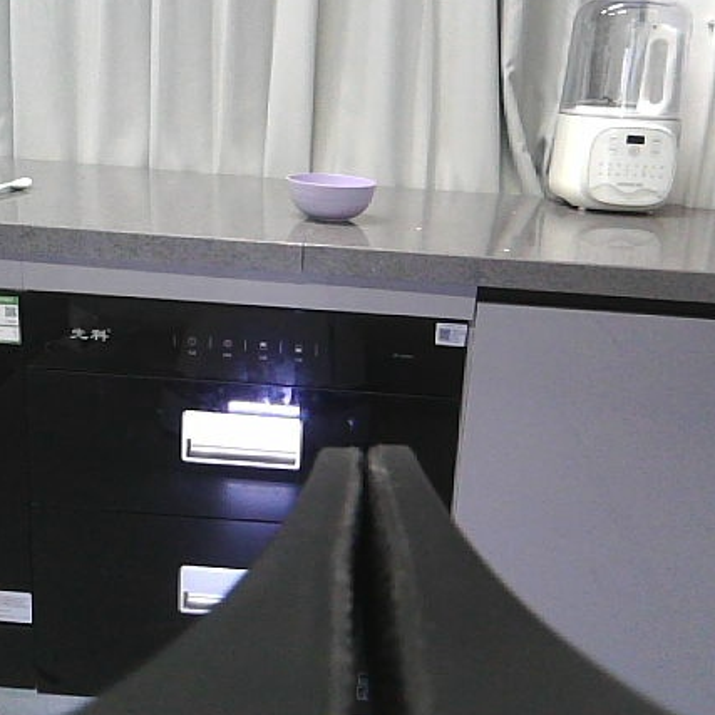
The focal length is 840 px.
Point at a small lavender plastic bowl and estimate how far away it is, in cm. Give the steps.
Position in the image: (329, 196)
Endpoints: (292, 196), (372, 196)
Size in pixels = 372 - 292 = 80 px
Real size ≈ 11.5 cm
Depth = focal length · real size / size in pixels = 840 · 11.5 / 80 = 120.8 cm
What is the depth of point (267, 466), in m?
1.163
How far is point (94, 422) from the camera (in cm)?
115.3
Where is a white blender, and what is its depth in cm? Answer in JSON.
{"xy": [620, 113], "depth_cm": 146.0}
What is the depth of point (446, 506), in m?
1.169
